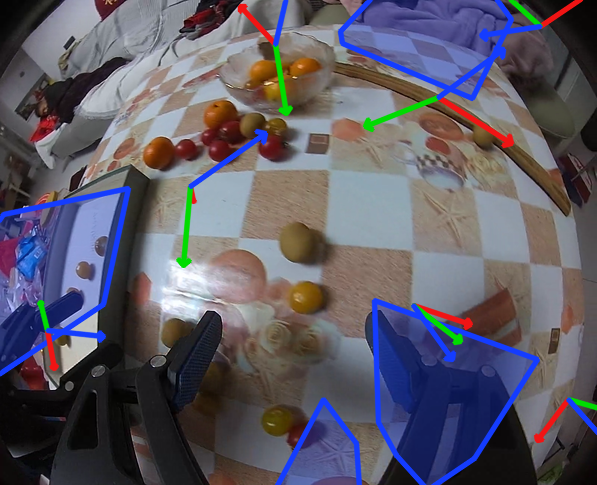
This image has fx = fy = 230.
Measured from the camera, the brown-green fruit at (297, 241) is 145 mm away.
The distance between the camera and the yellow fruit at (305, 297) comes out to 142 mm.
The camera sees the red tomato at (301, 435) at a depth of 117 mm.
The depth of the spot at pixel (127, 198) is 189 mm.
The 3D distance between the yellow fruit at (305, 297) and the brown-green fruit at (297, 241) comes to 36 mm.
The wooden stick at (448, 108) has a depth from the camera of 165 mm.
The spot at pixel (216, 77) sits 260 mm from the camera.
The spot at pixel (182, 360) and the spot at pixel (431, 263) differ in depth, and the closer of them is the spot at pixel (182, 360).
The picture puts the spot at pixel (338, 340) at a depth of 145 mm.
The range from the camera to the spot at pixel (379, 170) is 171 mm.
